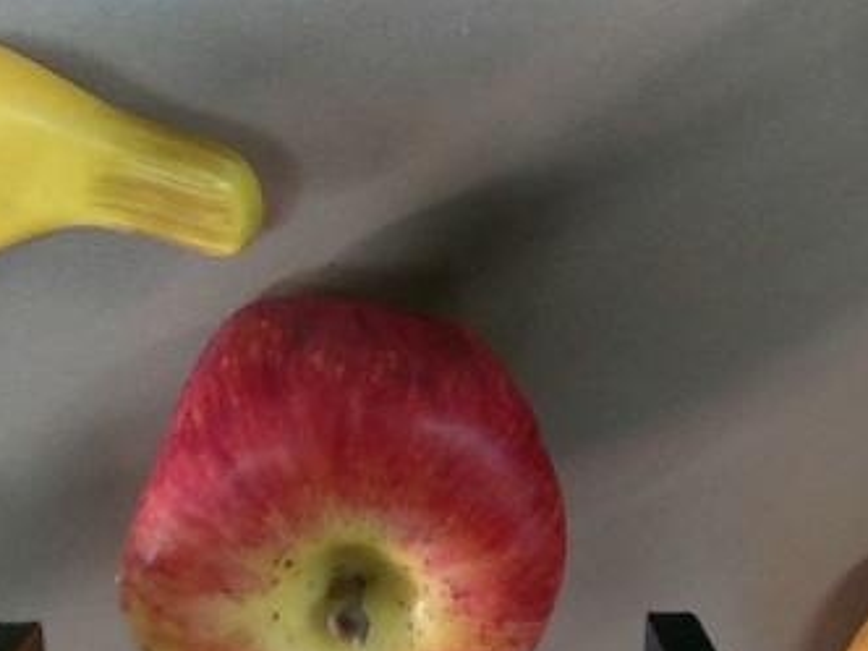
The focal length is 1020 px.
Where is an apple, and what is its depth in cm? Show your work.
Pixel: (346, 545)
Edges: (153, 476), (552, 609)
Size in the image = √((552 - 153)² + (609 - 476)²) = 421 px
True size ≈ 5.9 cm
Depth = focal length · true size / size in the image = 1020 · 5.9 / 421 = 14.3 cm
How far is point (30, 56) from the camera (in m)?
0.17
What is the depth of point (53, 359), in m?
0.19
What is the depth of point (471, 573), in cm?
13.8
